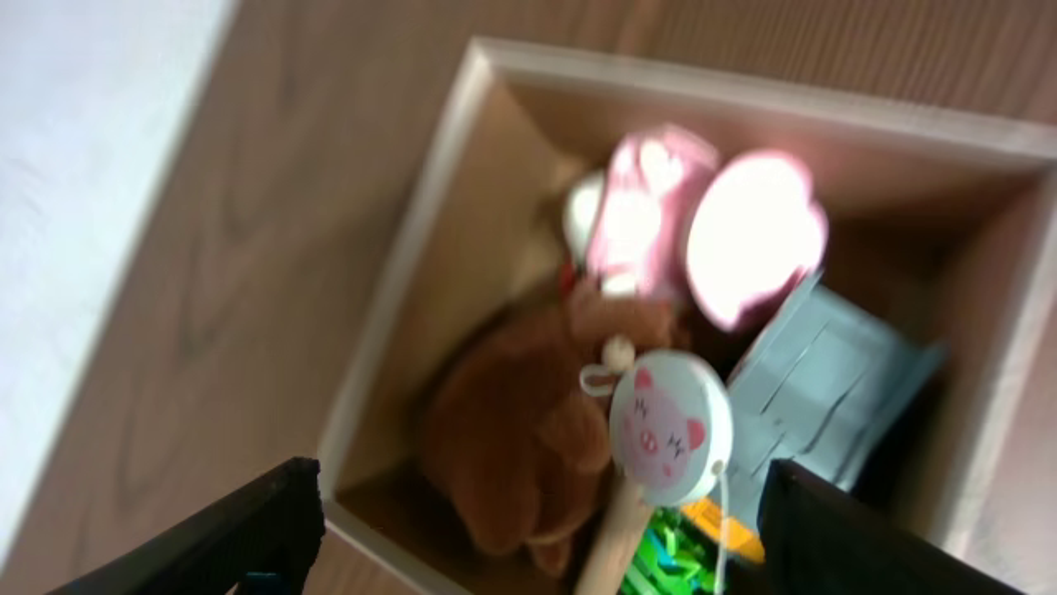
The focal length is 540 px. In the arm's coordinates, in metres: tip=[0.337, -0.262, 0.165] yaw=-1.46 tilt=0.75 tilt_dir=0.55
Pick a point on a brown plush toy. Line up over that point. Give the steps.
Brown plush toy: at (516, 428)
Spot straight below the gripper: (628, 453)
Error right in the picture ≈ -0.042 m
Error up in the picture ≈ 0.008 m
Picture right, in the arm's axes = (cos(yaw), sin(yaw)) = (cos(-1.46), sin(-1.46)) = (0.111, -0.994)
Picture up, in the arm's axes = (-sin(yaw), cos(yaw)) = (0.994, 0.111)
Move = error right * picture right + error up * picture up = -0.042 * (0.111, -0.994) + 0.008 * (0.994, 0.111) = (0.003, 0.043) m
Target = tip + move = (0.337, -0.262) + (0.003, 0.043) = (0.340, -0.219) m
Distance to move = sqrt(0.003^2 + 0.043^2) = 0.043 m
Lined up already (within 0.02 m)? 0.043 >= 0.02, so no
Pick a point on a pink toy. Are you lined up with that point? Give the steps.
Pink toy: at (762, 228)
Spot straight below the gripper: (628, 453)
Error right in the picture ≈ 0.047 m
Error up in the picture ≈ 0.081 m
Picture right, in the arm's axes = (cos(yaw), sin(yaw)) = (cos(-1.46), sin(-1.46)) = (0.111, -0.994)
Picture up, in the arm's axes = (-sin(yaw), cos(yaw)) = (0.994, 0.111)
Move = error right * picture right + error up * picture up = 0.047 * (0.111, -0.994) + 0.081 * (0.994, 0.111) = (0.086, -0.038) m
Target = tip + move = (0.337, -0.262) + (0.086, -0.038) = (0.423, -0.300) m
Distance to move = sqrt(0.086^2 + (-0.038)^2) = 0.094 m
Lined up (within 0.02 m)? 0.094 >= 0.02, so no
